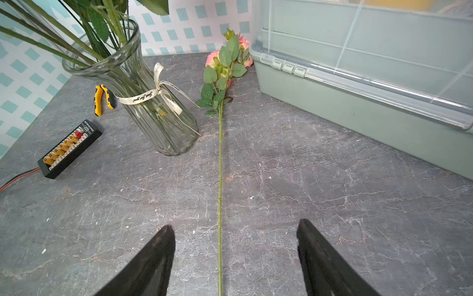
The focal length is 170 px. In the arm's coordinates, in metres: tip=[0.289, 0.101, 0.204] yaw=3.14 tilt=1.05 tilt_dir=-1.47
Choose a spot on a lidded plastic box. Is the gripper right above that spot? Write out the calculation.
Lidded plastic box: pixel (358, 77)
Spot straight below the gripper: (255, 251)
Gap right in the image ≈ 0.165 m
Gap up in the image ≈ 0.192 m
Image right, in the arm's axes = (cos(yaw), sin(yaw)) = (cos(3.14), sin(3.14)) = (-1.000, 0.002)
Image up, in the arm's axes = (-sin(yaw), cos(yaw)) = (-0.002, -1.000)
Move = gap right × image right + gap up × image up = 0.165 × (-1.000, 0.002) + 0.192 × (-0.002, -1.000) = (-0.165, -0.192) m
New position = tip + move = (0.289, 0.101) + (-0.165, -0.192) = (0.124, -0.091) m
Distance to move = √((-0.165)² + (-0.192)²) = 0.253 m
Lined up (within 0.02 m)? 0.253 ≥ 0.02, so no
